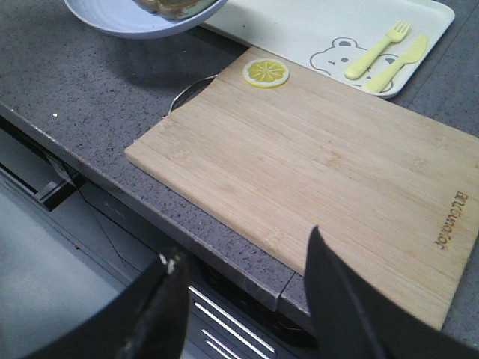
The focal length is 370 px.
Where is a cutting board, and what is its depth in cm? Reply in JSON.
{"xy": [303, 153], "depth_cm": 38.6}
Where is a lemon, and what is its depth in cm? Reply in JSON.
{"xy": [262, 72], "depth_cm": 46.2}
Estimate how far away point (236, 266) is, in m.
0.328
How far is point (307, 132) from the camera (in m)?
0.404
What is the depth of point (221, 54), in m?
0.519
